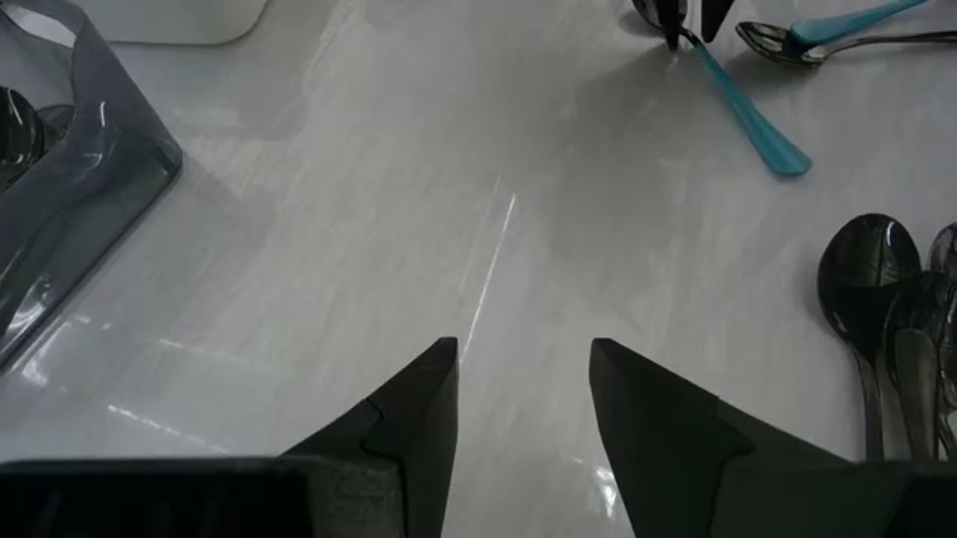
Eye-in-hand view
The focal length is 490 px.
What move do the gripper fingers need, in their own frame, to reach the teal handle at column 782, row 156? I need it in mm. 137 millimeters right, 29 millimeters up and 146 millimeters forward in the hand's frame.
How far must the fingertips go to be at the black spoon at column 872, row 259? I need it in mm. The fingertips are 170 millimeters from the black spoon at column 872, row 259.
